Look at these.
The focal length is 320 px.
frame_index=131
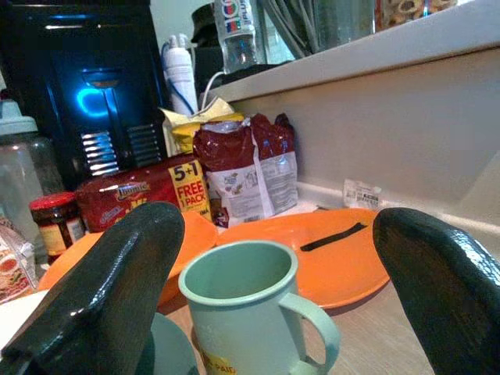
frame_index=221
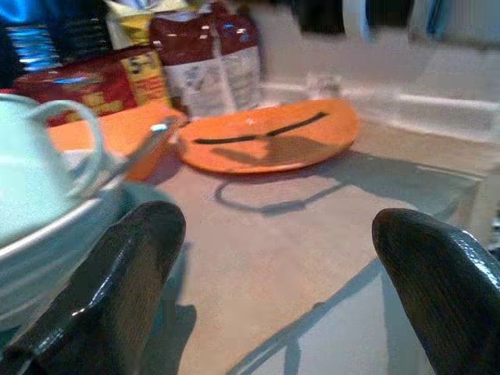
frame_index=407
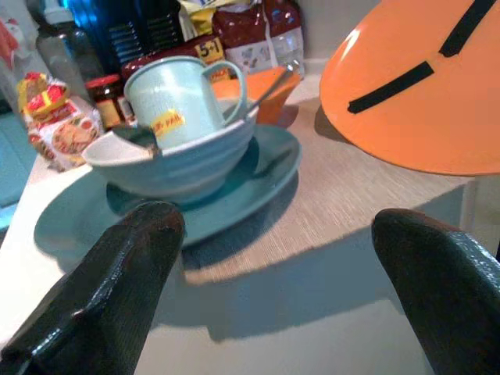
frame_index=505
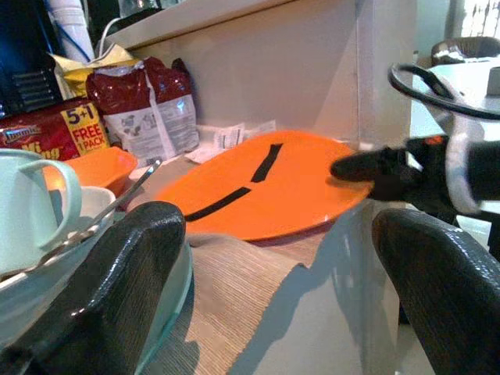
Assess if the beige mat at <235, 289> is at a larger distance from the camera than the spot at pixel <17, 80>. no
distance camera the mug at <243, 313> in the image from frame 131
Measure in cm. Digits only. 20.0
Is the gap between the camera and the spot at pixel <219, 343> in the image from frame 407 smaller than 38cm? yes
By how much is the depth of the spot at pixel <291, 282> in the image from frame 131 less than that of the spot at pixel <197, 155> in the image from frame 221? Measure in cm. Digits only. 16.5
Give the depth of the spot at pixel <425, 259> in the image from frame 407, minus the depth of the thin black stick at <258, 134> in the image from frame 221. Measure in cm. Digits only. -35.0
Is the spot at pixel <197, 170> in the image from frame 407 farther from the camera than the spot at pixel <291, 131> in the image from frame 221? no
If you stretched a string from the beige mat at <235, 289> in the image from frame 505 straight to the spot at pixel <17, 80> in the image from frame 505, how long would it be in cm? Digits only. 66.1
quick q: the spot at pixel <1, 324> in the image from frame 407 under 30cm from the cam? yes
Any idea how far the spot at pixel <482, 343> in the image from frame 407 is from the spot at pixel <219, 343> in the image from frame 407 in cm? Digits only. 17.3
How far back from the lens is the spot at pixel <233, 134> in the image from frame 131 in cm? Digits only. 51.8
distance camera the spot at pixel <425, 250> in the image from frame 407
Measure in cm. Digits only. 7.5
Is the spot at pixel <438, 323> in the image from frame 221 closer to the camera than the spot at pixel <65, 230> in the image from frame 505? yes
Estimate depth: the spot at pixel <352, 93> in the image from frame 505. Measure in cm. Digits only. 36.7
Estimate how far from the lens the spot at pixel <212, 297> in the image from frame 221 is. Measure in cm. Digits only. 19.1
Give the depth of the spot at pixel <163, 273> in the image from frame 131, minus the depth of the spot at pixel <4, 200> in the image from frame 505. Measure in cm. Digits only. -11.7
